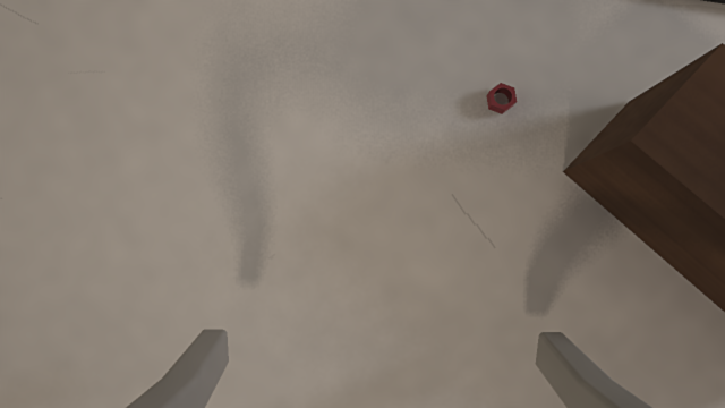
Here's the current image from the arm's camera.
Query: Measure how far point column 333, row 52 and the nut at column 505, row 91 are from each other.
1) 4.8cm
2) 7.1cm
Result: 2
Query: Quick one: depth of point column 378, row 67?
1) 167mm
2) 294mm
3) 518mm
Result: 1
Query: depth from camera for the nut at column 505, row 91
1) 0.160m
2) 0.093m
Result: 1
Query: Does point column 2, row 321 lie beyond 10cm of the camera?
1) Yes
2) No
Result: 1
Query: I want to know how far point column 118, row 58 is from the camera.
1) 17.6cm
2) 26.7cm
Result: 1
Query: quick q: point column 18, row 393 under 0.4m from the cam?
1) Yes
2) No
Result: 1
